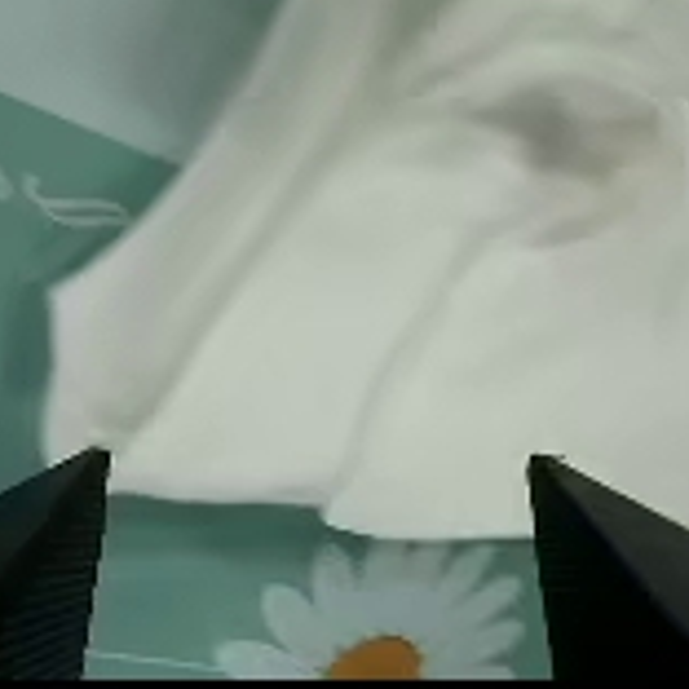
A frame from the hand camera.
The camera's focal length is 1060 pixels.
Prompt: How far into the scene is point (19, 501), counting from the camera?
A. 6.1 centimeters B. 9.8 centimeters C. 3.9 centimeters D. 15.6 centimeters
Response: B.

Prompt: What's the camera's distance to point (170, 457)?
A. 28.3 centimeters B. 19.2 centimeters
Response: A.

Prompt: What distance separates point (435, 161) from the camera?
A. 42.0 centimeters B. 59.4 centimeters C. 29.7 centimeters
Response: C.

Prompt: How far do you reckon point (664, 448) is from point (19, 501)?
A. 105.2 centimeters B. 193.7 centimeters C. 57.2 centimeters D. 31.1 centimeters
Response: D.

